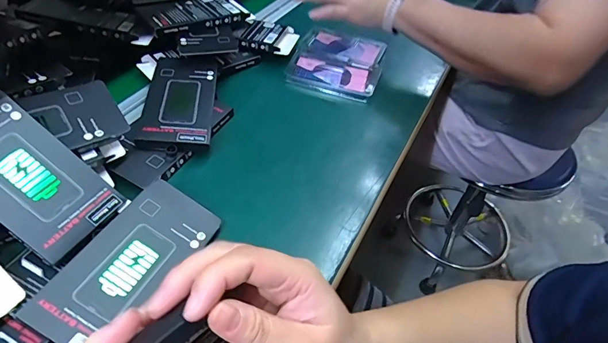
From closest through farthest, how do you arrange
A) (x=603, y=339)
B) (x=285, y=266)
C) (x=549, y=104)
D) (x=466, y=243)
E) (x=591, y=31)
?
(x=285, y=266), (x=603, y=339), (x=591, y=31), (x=549, y=104), (x=466, y=243)

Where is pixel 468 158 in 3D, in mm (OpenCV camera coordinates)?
(318, -25, 748)

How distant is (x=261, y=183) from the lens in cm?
42.6

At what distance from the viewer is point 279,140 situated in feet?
1.537

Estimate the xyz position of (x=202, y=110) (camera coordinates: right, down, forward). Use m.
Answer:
(-0.118, -0.071, 0.451)

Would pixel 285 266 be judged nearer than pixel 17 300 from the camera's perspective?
Yes

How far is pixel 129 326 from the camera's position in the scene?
0.578ft

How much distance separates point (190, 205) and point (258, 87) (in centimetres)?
22.7

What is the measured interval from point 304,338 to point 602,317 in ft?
0.627

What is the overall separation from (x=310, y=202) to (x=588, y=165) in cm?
112.7

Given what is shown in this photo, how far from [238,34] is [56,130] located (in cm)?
28.7

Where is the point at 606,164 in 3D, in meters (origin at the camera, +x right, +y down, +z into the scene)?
(0.902, -0.020, 1.150)

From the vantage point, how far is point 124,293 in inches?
12.00

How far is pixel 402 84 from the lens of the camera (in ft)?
1.950

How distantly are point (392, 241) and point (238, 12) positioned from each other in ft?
2.983

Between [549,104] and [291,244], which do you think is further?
[549,104]

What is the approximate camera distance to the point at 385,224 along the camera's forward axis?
1239 millimetres

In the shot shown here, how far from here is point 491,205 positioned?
46.31 inches

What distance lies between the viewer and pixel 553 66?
466 millimetres

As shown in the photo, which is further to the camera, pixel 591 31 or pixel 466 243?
pixel 466 243

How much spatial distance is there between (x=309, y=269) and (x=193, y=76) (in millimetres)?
348

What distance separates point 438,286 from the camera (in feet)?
3.538

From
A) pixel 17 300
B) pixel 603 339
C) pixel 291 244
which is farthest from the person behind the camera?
pixel 291 244
